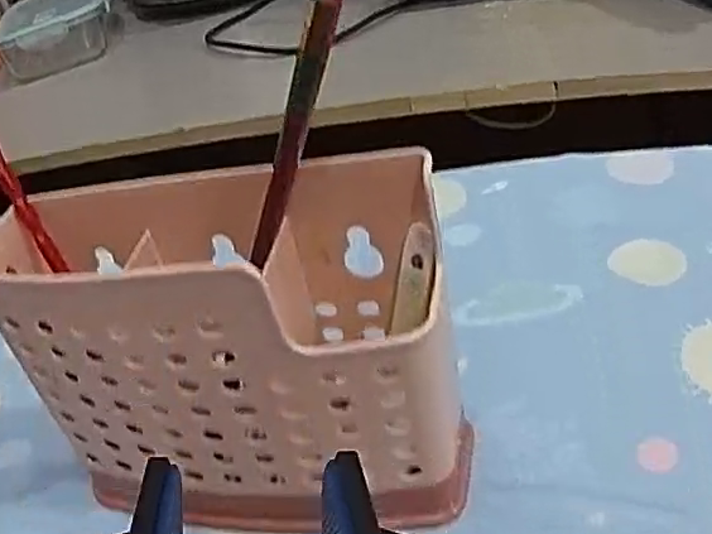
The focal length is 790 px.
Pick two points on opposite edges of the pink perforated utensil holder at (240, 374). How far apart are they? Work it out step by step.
Actual size ≈ 15.9 cm
Opposite edges: (196, 173), (240, 528)
Apparent size = √((240 - 196)² + (528 - 173)²) = 358 px
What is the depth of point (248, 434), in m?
0.308
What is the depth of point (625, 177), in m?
0.481
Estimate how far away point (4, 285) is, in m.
0.294
